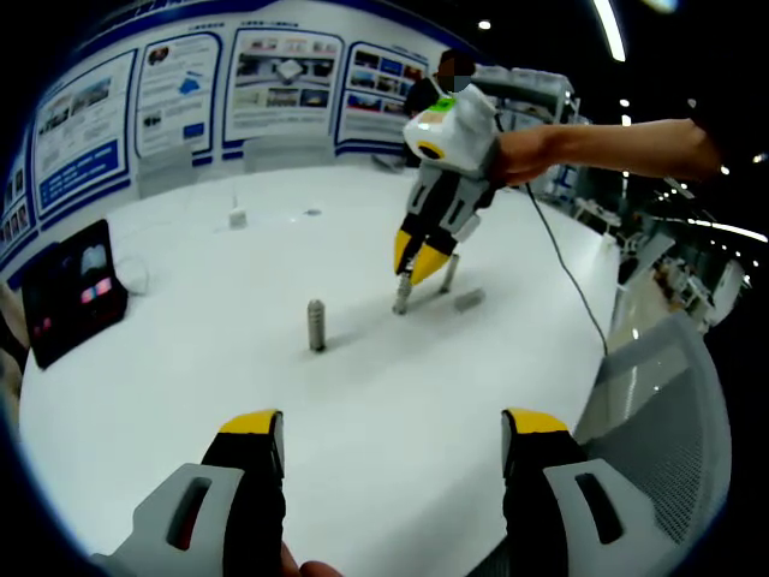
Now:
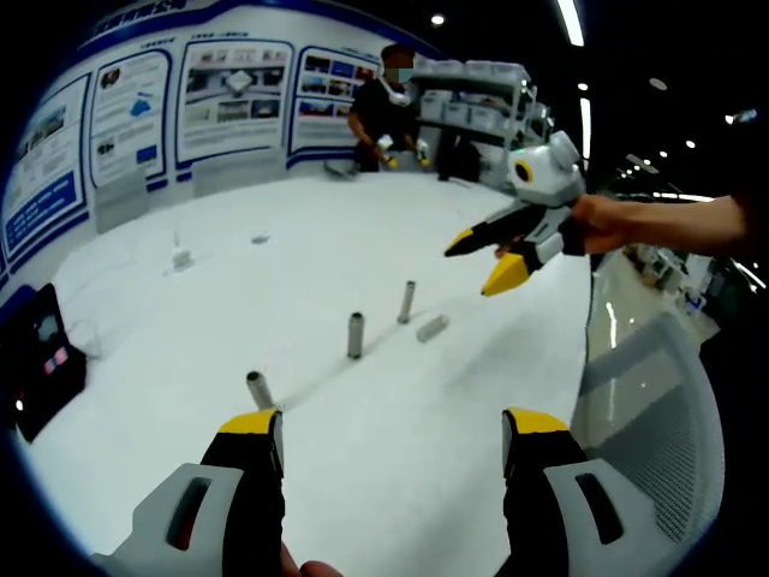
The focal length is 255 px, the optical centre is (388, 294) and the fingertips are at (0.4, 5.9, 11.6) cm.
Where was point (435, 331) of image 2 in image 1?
[472, 303]
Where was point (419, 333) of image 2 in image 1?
[457, 303]
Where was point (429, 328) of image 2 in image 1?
[466, 300]
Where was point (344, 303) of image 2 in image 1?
[386, 272]
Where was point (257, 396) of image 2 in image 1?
[311, 327]
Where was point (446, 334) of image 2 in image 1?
[481, 308]
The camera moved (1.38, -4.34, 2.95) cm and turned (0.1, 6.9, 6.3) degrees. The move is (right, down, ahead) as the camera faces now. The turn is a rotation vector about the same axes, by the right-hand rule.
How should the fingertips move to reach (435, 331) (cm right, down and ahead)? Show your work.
Same point in image 1: (472, 303)
Lens distortion: small
Without the rotation = (472, 303) rotated by (-0.1, -6.9, -6.3) degrees = (440, 296)
Shift in y = 296 - 331 = -35 px
Pixels from centre = 296 - 294 = 2 px
Depth = (focal length * move down - pixels from centre * move ahead) / shift = (255 * (-4.34) - 2 * 2.95) / (-35) = (-1106.7 - 5.9) / (-35) = -1112.6 / (-35) = 31.8 cm
Right of the camera = (x - centre x) * depth / focal length = (435 - 388) * 31.8 / 255 = 5.9 cm
Down from the camera = (y - centre y) * depth / focal length = (331 - 294) * 31.8 / 255 = 4.6 cm
From the fingertips = (right, down, depth) - fingertips = (5.9, 4.6, 31.8) - (0.4, 5.9, 11.6) = (5.5, -1.3, 20.2) cm
Would the fingertips close on that exact spot? no
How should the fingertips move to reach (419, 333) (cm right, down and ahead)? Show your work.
Same point in image 1: (457, 303)
Lens distortion: small
Without the rotation = (457, 303) rotated by (-0.1, -6.9, -6.3) degrees = (426, 297)
Shift in y = 297 - 333 = -36 px
Pixels from centre = 297 - 294 = 3 px
Depth = (focal length * move down - pixels from centre * move ahead) / shift = (255 * (-4.34) - 3 * 2.95) / (-36) = (-1106.7 - 8.85) / (-36) = -1115.55 / (-36) = 31.0 cm
Right of the camera = (x - centre x) * depth / focal length = (419 - 388) * 31.0 / 255 = 3.8 cm
Down from the camera = (y - centre y) * depth / focal length = (333 - 294) * 31.0 / 255 = 4.7 cm
From the fingertips = (right, down, depth) - fingertips = (3.8, 4.7, 31.0) - (0.4, 5.9, 11.6) = (3.4, -1.2, 19.4) cm
Would the fingertips close on that exact spot? no
